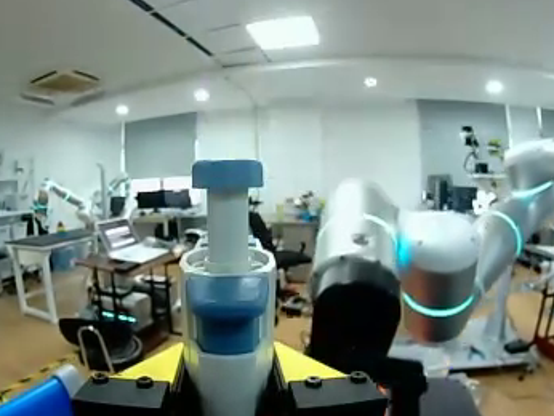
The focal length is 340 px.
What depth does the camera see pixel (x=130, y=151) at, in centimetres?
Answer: Estimated at 583.8 centimetres.
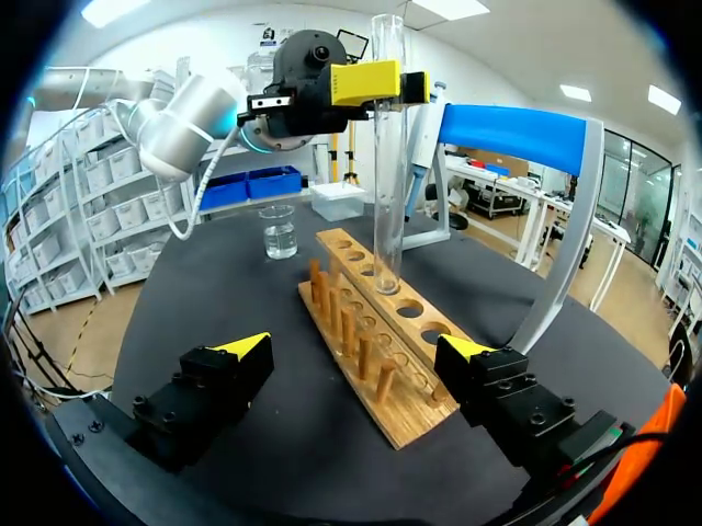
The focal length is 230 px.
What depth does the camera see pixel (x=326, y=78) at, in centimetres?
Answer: Estimated at 12.3 centimetres.
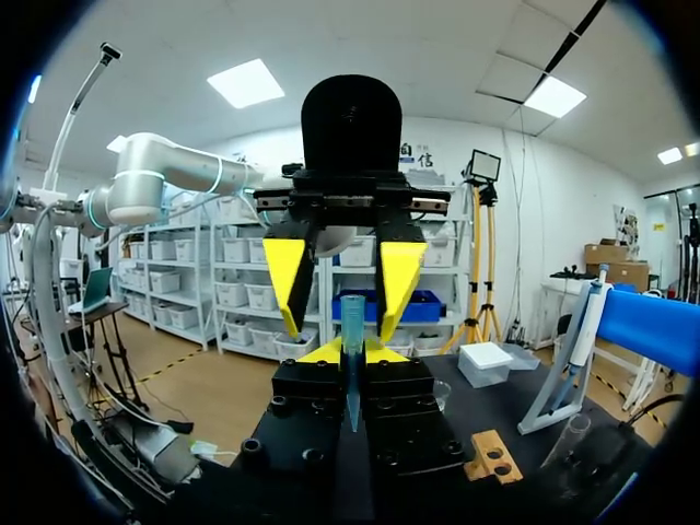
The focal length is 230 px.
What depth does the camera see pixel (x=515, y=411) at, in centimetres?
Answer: Estimated at 29.5 centimetres.
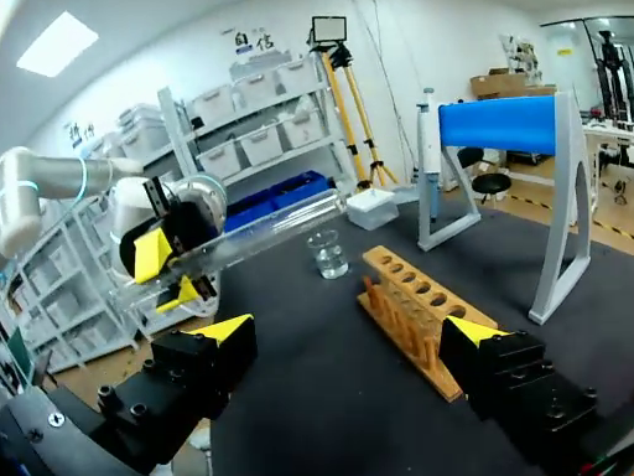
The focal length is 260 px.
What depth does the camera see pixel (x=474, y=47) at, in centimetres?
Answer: Estimated at 233.1 centimetres.
